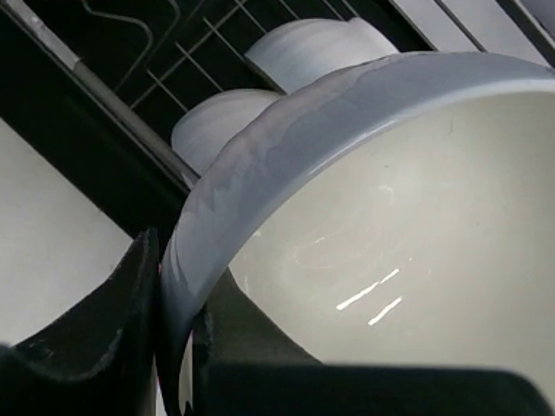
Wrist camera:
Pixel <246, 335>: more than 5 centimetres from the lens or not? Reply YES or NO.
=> YES
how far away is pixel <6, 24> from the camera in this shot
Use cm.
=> 34.9 centimetres
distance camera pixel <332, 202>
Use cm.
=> 16.6 centimetres
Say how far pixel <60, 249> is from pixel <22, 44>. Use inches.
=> 5.5 inches
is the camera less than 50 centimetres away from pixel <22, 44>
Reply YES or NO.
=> YES
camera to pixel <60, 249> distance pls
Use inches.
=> 14.8 inches
